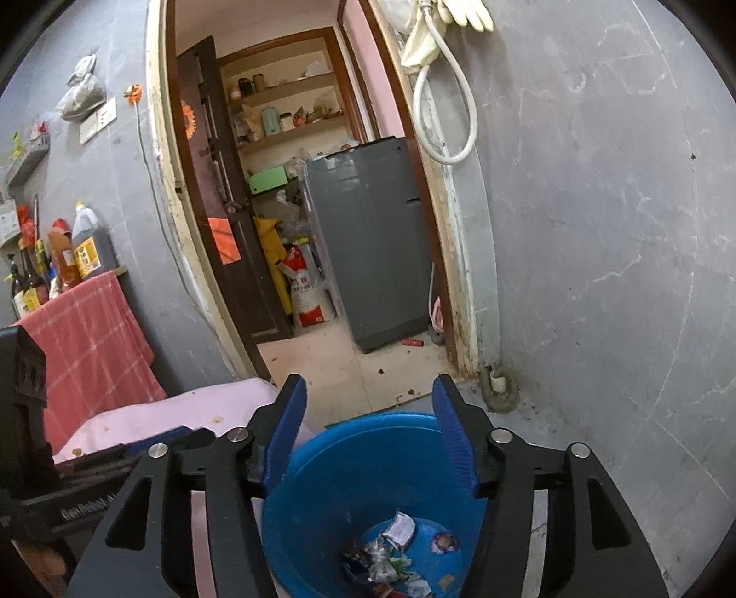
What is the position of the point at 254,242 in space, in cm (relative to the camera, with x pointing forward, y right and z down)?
(142.0, -59.9, -34.7)

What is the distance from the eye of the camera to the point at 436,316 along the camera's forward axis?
3.919ft

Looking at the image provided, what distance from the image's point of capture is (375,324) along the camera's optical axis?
1.226m

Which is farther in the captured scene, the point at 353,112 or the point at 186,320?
the point at 353,112

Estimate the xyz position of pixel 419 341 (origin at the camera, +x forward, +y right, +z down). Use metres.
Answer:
(1.231, 0.237, 0.151)

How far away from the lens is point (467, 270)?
79.2 cm

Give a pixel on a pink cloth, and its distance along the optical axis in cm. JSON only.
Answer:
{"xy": [193, 414], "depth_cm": 28.6}

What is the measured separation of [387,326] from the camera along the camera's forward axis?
124.2 centimetres

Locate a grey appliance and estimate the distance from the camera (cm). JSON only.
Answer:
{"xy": [373, 239], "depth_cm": 109.2}

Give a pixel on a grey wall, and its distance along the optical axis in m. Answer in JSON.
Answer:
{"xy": [598, 230], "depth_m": 0.364}

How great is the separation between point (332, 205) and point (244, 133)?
119.9cm

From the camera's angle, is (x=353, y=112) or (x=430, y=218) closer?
(x=430, y=218)

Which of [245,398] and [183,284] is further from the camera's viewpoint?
[183,284]

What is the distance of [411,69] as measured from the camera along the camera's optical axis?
48.0 centimetres

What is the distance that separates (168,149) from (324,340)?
1.176m

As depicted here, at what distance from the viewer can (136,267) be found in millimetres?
611

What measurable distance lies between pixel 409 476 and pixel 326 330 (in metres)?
1.270

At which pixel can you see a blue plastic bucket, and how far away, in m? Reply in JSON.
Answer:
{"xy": [341, 488], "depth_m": 0.343}

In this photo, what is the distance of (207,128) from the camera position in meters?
1.153

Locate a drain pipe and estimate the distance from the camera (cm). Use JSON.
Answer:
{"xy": [499, 387], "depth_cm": 81.5}

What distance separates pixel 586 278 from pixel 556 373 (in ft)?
0.948

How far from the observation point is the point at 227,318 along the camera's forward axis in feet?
2.509

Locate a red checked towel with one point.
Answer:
[88, 341]
